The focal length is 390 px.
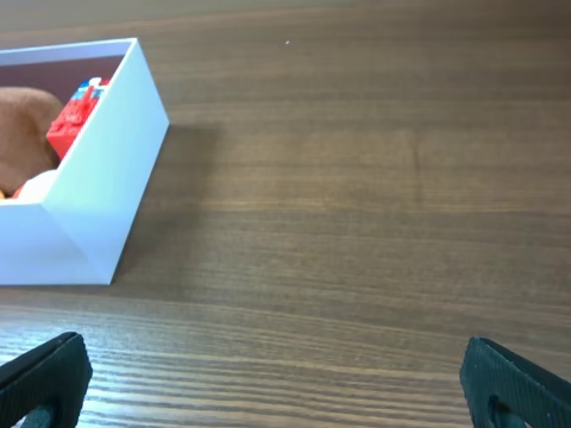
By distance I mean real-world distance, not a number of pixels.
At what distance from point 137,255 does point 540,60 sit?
444 millimetres

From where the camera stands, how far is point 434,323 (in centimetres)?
23.6

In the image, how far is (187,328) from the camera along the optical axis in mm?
248

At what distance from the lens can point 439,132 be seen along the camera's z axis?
35.0 centimetres

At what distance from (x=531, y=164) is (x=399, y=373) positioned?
210 mm

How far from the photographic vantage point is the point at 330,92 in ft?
1.333

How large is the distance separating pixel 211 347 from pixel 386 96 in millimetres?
294

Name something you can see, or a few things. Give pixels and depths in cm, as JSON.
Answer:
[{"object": "container", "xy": [17, 243], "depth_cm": 23.3}]

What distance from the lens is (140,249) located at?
0.293m

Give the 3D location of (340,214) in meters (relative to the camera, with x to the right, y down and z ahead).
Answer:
(0.042, 0.000, 0.298)

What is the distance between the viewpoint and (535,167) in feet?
1.026

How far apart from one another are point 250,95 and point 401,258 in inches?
9.68

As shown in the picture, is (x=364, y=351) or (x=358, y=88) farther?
(x=358, y=88)

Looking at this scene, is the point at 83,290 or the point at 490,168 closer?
the point at 83,290

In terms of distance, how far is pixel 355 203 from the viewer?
30.4 centimetres

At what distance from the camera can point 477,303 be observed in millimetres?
243

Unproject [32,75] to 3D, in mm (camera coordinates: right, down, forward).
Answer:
(-240, -131, 355)

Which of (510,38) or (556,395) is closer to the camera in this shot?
(556,395)
